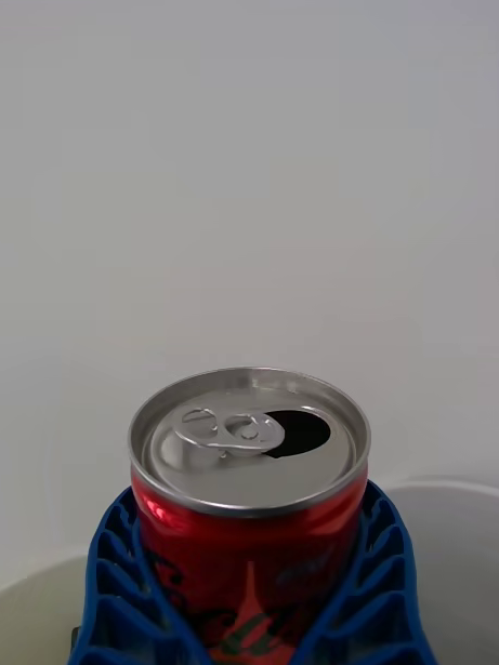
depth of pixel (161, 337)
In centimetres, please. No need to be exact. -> About 31cm.
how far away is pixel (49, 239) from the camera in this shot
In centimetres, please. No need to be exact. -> About 31cm.
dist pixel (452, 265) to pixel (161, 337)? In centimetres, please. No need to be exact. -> About 21cm.
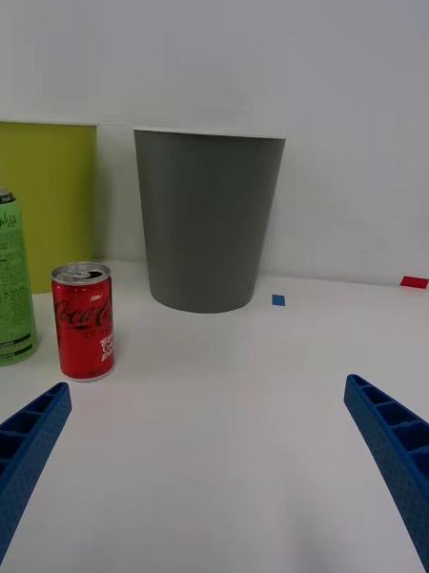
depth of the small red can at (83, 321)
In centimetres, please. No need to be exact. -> About 33cm.
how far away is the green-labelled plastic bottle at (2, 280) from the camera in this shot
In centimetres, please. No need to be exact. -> About 34cm.
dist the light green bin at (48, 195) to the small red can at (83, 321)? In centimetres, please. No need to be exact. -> About 24cm.
